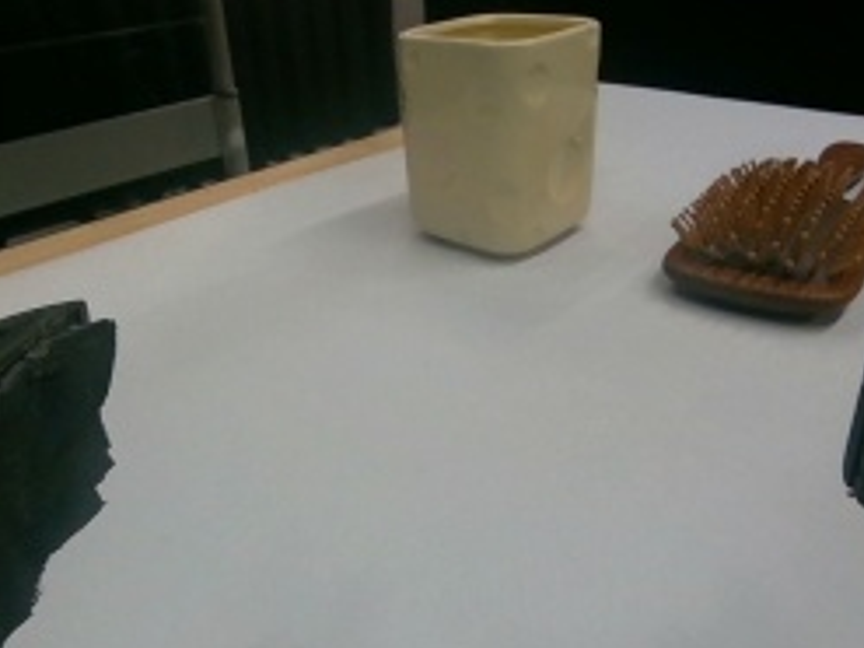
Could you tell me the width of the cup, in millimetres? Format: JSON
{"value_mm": 98}
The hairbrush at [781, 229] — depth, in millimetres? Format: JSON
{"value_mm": 332}
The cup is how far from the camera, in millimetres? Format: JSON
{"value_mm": 347}
